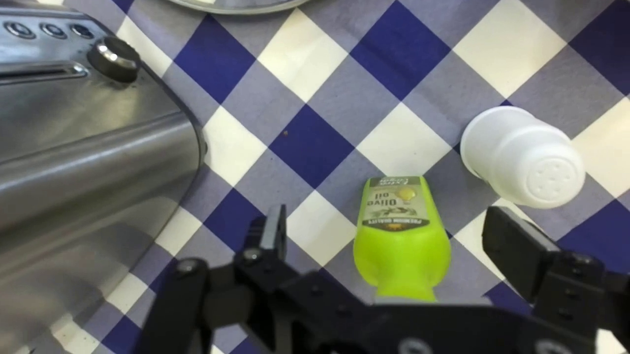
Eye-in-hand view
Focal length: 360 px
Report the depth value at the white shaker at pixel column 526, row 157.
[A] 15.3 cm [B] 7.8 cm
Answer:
[A]
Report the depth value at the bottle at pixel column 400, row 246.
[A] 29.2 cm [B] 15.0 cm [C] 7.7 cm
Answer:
[B]
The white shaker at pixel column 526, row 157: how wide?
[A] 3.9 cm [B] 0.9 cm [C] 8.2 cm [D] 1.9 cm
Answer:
[A]
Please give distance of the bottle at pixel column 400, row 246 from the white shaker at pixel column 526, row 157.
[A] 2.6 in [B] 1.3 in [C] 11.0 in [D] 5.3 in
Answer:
[A]
